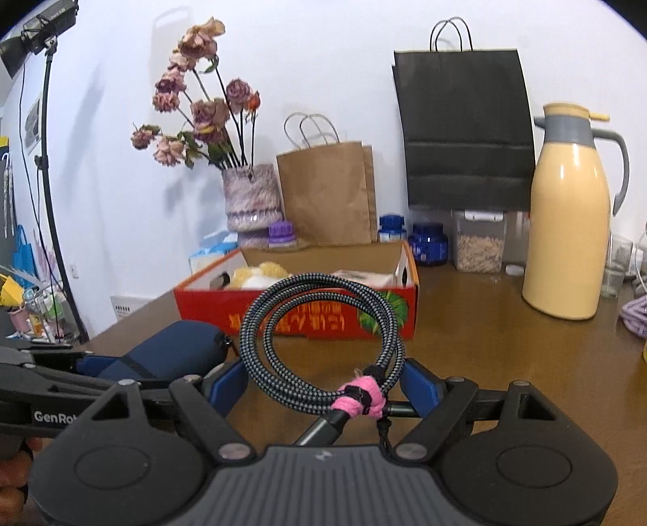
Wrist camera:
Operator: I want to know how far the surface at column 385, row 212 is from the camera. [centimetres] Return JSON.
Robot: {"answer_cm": 65.8}
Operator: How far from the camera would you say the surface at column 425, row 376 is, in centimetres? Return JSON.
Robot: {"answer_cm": 11.2}
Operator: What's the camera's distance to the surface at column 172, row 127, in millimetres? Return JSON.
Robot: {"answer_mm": 733}
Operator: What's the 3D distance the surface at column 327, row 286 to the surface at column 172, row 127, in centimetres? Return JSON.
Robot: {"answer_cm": 88.5}
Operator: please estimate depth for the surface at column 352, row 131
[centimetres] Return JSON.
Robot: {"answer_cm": 60.7}
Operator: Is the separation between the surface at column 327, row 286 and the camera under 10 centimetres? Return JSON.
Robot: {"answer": false}
